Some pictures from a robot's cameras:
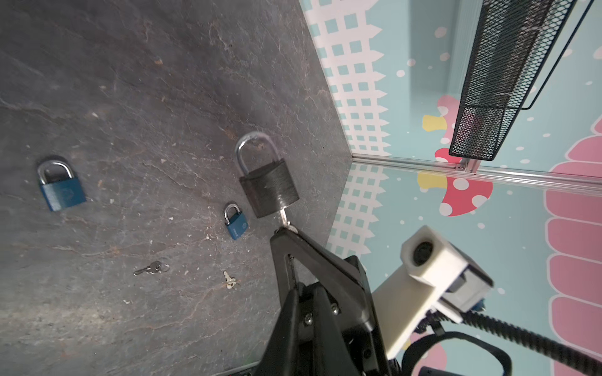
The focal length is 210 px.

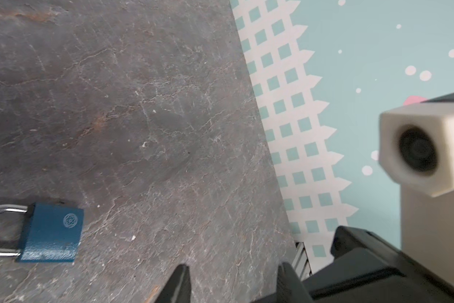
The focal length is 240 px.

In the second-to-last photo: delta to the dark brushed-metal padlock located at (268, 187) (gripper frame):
Left: 21 mm; up: 25 mm; forward: 56 mm
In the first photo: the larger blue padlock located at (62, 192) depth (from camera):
195 mm
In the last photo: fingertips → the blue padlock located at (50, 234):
154 mm
